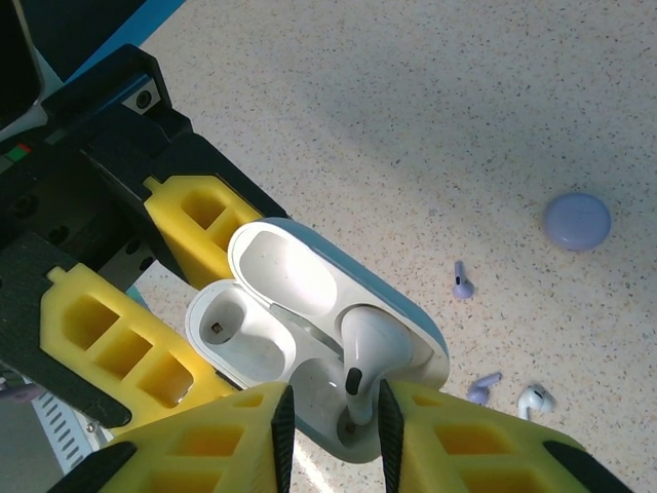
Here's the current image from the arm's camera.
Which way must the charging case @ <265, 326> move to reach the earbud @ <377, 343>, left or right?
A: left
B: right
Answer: B
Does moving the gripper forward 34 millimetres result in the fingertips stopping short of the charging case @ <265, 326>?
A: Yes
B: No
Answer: B
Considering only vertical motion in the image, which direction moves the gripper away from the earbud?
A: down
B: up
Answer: A
